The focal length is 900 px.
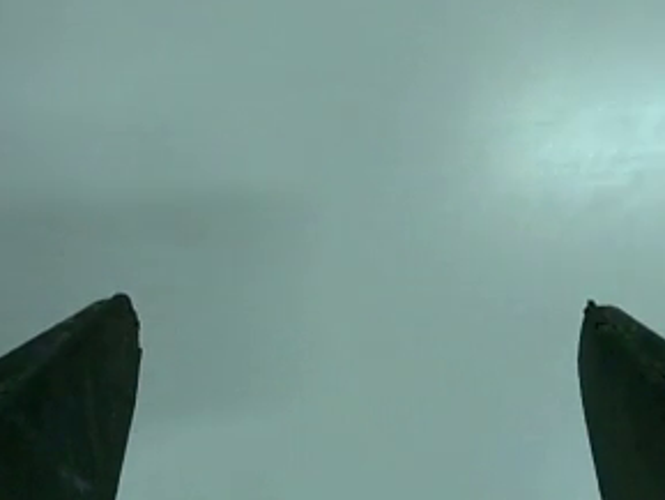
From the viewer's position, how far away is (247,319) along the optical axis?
29.1cm

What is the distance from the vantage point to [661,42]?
28.6cm

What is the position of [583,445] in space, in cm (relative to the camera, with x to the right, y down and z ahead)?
(8.5, 6.6, 30.3)

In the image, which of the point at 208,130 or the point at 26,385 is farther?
the point at 208,130

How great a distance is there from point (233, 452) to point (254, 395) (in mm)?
20

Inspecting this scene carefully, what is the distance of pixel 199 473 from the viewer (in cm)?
29.7

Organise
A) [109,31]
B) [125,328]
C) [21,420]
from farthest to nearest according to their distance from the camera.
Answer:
[109,31] → [125,328] → [21,420]

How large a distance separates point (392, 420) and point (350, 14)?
0.430 ft

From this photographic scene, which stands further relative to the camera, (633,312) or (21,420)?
(633,312)

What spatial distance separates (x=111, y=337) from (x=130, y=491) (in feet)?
0.576

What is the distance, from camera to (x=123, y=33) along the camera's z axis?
0.277m

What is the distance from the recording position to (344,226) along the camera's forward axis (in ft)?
0.947

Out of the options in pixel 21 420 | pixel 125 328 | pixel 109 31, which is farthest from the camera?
pixel 109 31

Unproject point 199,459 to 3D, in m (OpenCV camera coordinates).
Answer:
(-0.042, 0.067, 0.296)

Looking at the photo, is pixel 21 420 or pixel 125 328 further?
pixel 125 328

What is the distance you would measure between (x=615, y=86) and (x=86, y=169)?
0.558 ft

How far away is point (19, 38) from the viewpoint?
276 mm

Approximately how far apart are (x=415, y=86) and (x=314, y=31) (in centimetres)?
3.6

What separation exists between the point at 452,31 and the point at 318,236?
0.078 meters

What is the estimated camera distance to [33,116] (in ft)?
0.915

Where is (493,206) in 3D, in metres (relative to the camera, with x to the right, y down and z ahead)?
(0.053, -0.014, 0.290)

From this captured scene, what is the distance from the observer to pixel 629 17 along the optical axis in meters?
0.284

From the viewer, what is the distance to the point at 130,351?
5.81 inches
